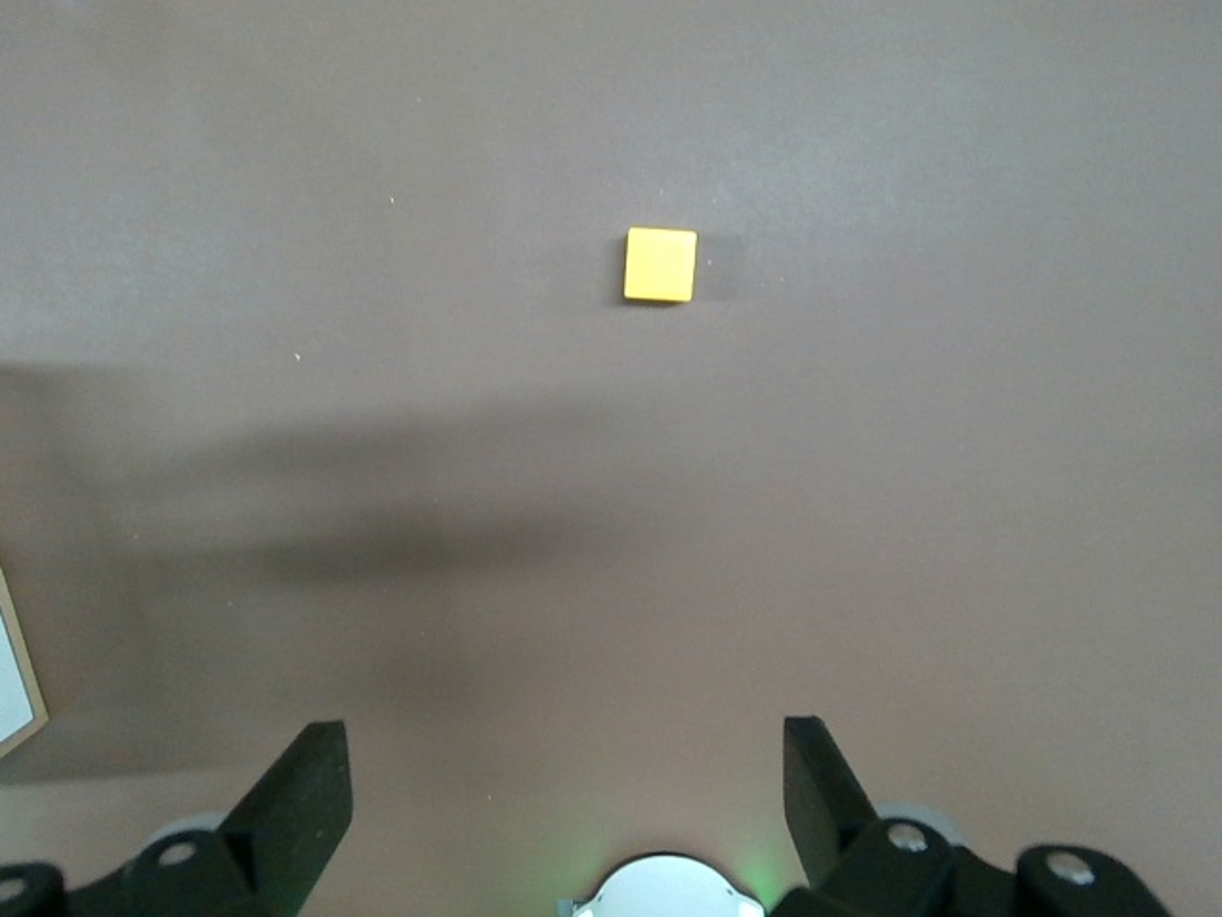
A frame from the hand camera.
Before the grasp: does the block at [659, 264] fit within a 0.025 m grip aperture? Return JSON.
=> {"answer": false}
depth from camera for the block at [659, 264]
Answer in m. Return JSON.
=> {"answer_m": 0.562}
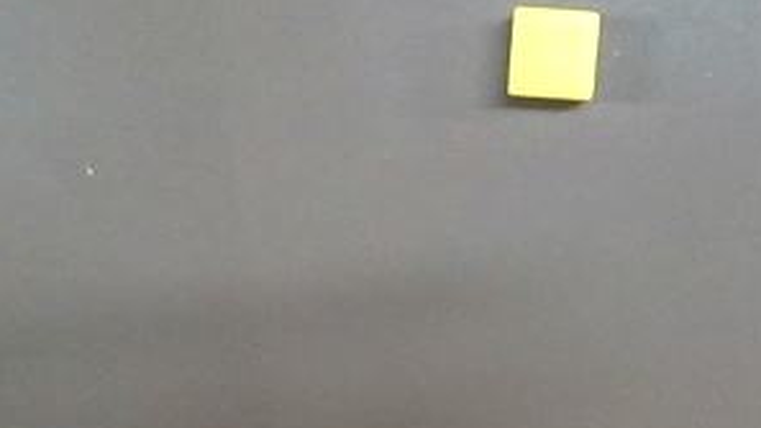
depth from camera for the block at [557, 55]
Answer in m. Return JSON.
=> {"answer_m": 0.593}
